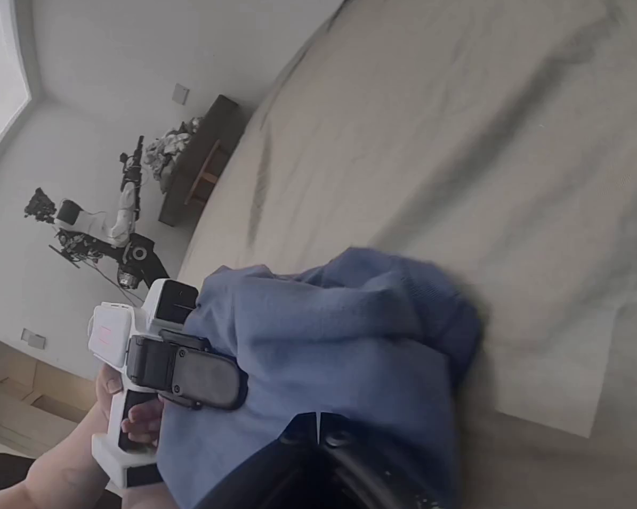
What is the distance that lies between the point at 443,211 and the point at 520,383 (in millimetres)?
90

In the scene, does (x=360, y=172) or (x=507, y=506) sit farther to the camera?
(x=360, y=172)

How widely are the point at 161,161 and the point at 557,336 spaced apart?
80.24 inches

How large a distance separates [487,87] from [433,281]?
0.432ft

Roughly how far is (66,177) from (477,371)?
281.4 centimetres

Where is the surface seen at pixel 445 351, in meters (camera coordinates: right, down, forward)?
(0.049, 0.037, 0.106)

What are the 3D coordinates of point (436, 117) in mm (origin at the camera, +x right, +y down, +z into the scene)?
(78, -93, 180)

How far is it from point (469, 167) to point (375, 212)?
6.9 centimetres

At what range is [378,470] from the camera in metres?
0.06

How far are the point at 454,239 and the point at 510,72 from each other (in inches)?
4.57

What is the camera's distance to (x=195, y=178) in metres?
1.54

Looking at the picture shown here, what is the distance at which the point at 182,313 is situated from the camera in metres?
0.24

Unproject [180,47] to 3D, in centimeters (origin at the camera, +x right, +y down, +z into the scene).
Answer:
(-77.1, -119.0, 134.9)

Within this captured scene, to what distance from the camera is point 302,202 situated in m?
0.31

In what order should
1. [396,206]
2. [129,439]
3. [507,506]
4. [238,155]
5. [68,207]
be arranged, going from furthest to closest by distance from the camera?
[68,207] > [238,155] > [129,439] > [396,206] > [507,506]

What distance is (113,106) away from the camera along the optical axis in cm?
184.7

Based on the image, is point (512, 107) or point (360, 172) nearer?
point (512, 107)

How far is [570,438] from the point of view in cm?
5.7

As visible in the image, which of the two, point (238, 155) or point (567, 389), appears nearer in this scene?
point (567, 389)

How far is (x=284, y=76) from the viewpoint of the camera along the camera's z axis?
111.9 centimetres

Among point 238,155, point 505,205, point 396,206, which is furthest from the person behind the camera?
point 238,155

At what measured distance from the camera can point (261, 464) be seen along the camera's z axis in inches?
2.61

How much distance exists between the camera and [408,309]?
111mm
